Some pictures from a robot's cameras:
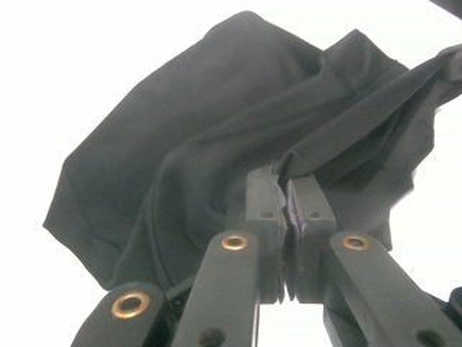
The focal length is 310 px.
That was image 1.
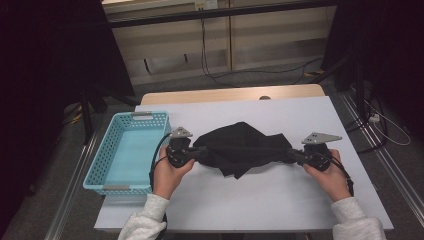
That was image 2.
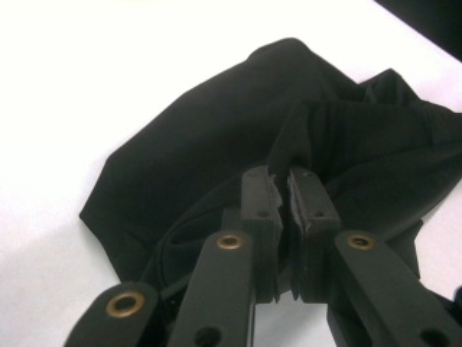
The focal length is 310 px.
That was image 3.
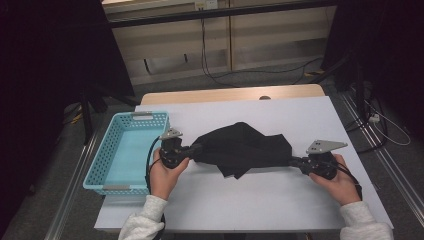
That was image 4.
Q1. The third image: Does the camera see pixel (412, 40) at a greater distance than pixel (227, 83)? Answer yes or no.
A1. Yes.

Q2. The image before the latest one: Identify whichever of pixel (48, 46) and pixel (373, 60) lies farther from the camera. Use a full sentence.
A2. Comparing how far pixel (48, 46) and pixel (373, 60) are from the camera, the farther is pixel (373, 60).

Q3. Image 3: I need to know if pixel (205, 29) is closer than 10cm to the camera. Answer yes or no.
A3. No.

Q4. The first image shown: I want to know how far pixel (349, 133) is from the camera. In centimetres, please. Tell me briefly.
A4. In camera coordinates, pixel (349, 133) has a depth of 18.9cm.

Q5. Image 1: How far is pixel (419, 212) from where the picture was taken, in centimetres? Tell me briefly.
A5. The picture puts pixel (419, 212) at a depth of 22.3cm.

